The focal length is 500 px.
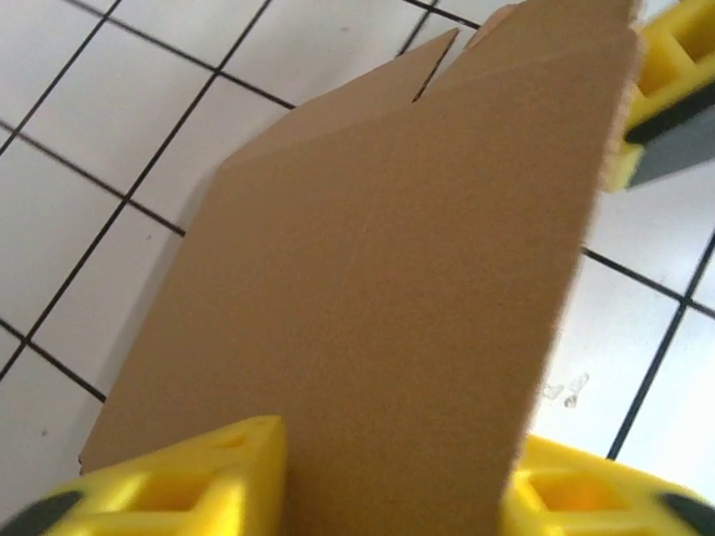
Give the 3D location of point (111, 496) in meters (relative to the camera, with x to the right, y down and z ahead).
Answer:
(-0.032, 0.030, 0.065)

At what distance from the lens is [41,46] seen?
1.114 feet

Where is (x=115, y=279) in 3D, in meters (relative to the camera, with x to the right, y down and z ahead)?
(-0.142, 0.007, 0.289)

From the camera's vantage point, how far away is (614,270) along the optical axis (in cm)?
25.2

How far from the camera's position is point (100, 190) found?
1.001 ft

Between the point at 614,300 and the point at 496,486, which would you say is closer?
the point at 496,486

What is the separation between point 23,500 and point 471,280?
297 mm

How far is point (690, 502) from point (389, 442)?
0.132ft

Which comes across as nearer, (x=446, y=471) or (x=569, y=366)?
(x=446, y=471)

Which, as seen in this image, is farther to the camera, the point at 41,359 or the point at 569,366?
the point at 41,359

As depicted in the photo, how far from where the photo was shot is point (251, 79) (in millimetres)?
311

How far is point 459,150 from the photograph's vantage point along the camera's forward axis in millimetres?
96

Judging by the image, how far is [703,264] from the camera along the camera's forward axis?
0.811ft

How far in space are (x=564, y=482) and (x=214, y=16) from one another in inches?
13.68

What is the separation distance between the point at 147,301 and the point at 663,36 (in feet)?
0.876

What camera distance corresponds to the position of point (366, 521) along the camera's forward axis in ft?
0.246

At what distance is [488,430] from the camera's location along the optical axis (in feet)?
0.218
